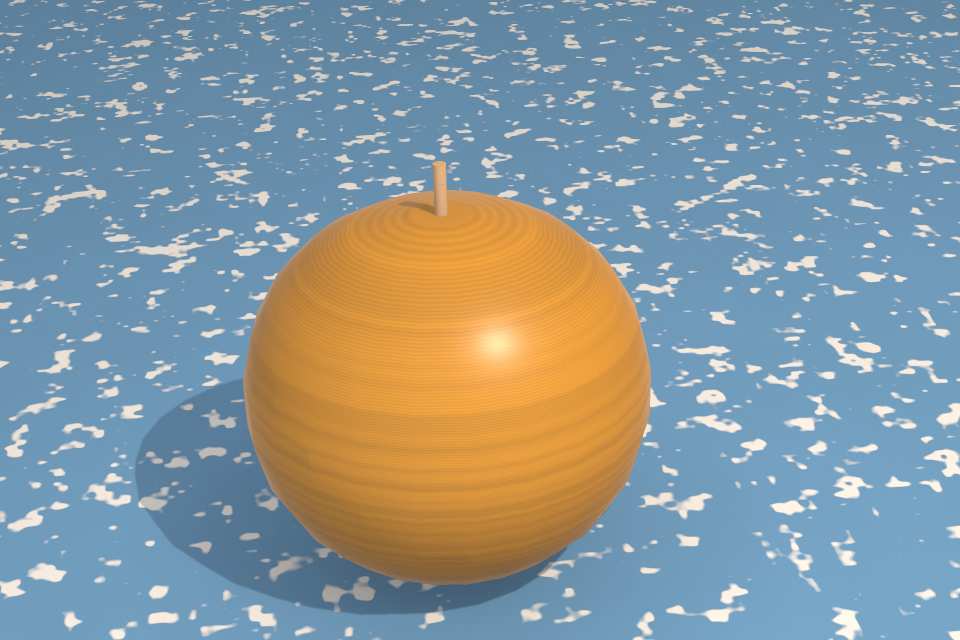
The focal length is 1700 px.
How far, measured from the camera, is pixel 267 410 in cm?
31.6

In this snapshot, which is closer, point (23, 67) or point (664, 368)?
point (664, 368)

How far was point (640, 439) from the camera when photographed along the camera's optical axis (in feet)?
1.068

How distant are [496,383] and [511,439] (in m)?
0.010

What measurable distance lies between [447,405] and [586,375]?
0.027 metres

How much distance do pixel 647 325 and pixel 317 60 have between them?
0.800 feet

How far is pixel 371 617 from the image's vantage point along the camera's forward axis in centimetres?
33.1

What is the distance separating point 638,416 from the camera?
322 mm

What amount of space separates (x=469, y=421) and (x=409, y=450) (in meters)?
0.012

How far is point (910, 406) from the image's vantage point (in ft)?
1.306

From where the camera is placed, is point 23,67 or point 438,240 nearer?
point 438,240

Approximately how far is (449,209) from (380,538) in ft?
0.208

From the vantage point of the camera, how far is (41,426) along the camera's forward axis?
0.400m

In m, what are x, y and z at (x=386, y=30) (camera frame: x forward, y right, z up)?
(0.666, -0.037, 0.114)

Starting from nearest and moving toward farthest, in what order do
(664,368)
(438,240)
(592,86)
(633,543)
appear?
(438,240)
(633,543)
(664,368)
(592,86)

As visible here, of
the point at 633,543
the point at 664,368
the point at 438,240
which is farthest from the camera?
the point at 664,368

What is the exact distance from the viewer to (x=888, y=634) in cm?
32.3

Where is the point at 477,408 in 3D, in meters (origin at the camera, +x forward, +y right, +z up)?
(0.298, 0.000, -0.016)

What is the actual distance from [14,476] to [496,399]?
0.137 meters

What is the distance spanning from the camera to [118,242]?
0.493m

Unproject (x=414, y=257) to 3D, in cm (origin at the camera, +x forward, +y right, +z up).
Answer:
(30.8, -1.2, 1.1)

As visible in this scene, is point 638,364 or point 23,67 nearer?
point 638,364

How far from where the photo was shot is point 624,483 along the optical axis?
0.329m
